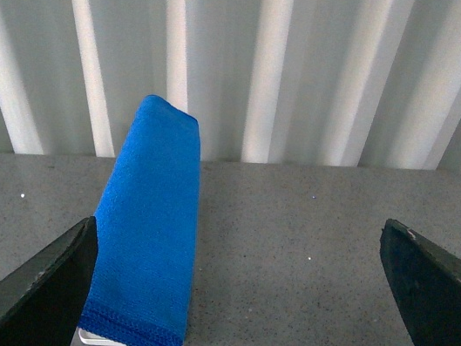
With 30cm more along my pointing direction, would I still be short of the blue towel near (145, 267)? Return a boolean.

False

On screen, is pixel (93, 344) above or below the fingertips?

Below

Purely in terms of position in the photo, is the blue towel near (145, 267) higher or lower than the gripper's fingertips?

Lower

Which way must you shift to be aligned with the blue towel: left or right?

left

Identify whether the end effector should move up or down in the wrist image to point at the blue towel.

down

